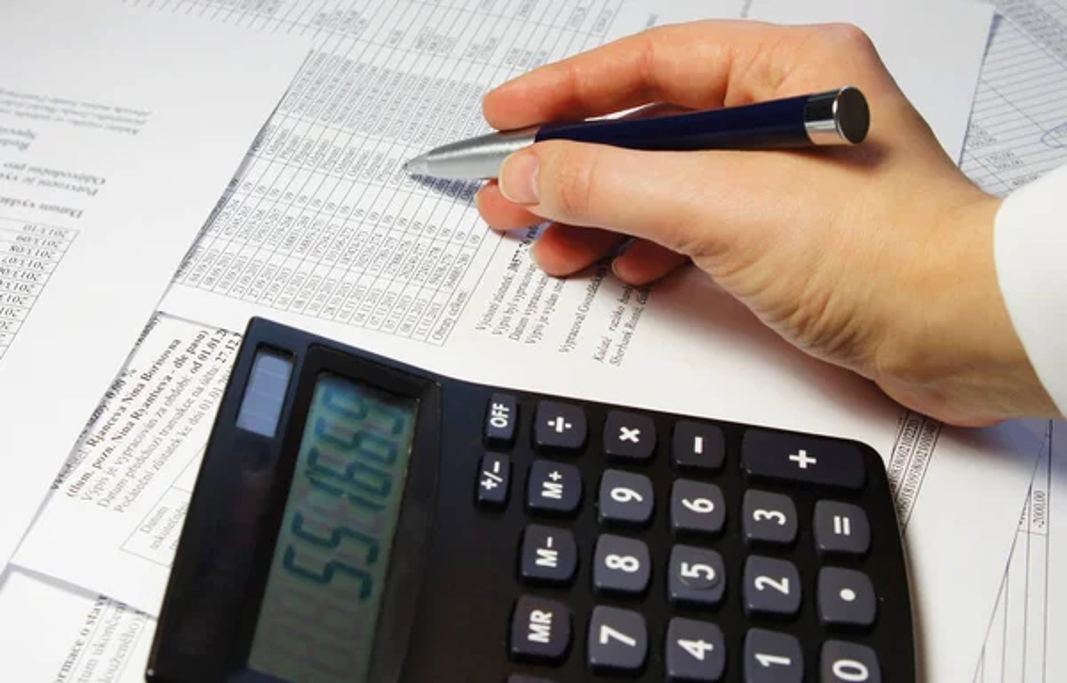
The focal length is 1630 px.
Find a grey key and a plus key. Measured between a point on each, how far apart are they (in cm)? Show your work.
Grey key: at (539, 630), depth ≈ 37.6 cm
Plus key: at (802, 459), depth ≈ 40.6 cm
Offset in the image plane ≈ 7.5 cm
Depth offset = 40.6 − 37.6 = 3.0 cm
Total distance = √(offset in the image plane² + depth offset²) = √(7.5² + 3.0²) = 8.1 cm
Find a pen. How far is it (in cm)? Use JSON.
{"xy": [671, 132], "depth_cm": 42.9}
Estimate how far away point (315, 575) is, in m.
0.376
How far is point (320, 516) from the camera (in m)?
0.384
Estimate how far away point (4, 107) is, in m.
0.504
